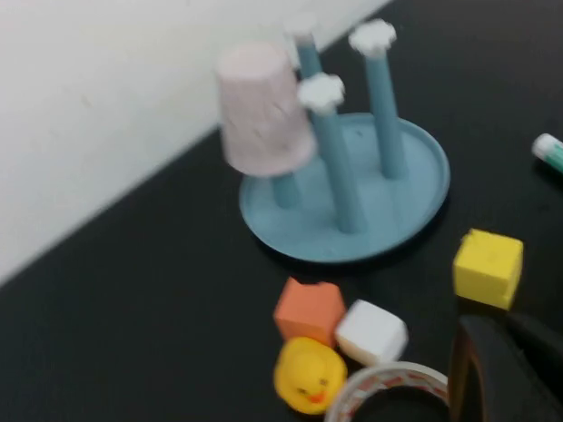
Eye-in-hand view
more distant of the surface at (x=458, y=162) / the surface at (x=118, y=383): The surface at (x=458, y=162).
the surface at (x=115, y=74) range from camera: 54 cm.
closer to camera (the surface at (x=132, y=314) vs the surface at (x=484, y=336)): The surface at (x=484, y=336).
the surface at (x=451, y=179) camera range: 50 cm.
camera-to-surface at (x=72, y=18) distance: 49 cm.
